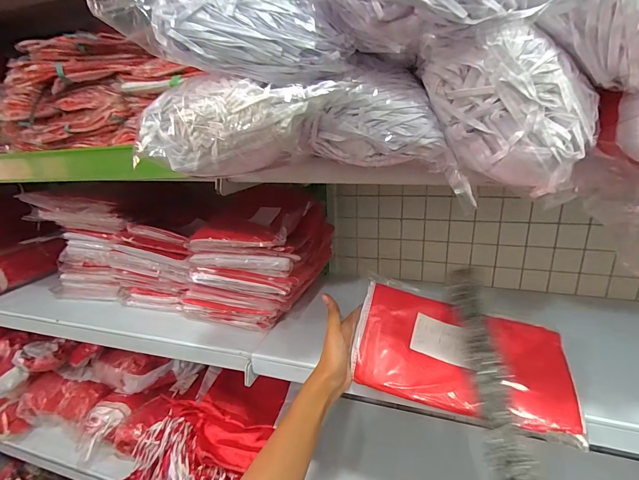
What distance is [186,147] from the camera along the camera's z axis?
0.30m

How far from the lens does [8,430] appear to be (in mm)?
847

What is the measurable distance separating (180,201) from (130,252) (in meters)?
0.21

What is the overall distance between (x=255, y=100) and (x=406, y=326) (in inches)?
14.09

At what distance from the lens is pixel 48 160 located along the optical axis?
1.940 ft

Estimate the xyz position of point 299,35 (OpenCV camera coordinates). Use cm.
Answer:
(-1.4, -14.3, 24.3)

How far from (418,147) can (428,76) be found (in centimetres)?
5.3

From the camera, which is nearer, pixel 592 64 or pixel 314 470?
pixel 592 64

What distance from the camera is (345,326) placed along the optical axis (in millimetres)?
477

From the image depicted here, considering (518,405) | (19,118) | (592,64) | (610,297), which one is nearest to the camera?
(592,64)

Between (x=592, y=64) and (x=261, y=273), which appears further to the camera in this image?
(x=261, y=273)

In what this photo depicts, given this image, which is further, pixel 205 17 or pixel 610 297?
pixel 610 297

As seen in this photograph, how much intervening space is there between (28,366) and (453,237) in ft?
3.42

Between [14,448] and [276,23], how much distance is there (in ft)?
3.76

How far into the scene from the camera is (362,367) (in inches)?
18.11

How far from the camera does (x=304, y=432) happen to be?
37.4cm

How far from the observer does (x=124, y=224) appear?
2.155 ft

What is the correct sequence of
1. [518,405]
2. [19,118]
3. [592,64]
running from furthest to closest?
1. [19,118]
2. [518,405]
3. [592,64]

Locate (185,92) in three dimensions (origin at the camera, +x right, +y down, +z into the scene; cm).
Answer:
(-11.3, -12.4, 29.1)

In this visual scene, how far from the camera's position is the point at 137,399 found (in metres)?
0.83

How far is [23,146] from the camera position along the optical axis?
0.60 meters

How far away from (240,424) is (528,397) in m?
0.52

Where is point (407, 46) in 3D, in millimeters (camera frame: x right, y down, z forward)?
(59, -130, 232)
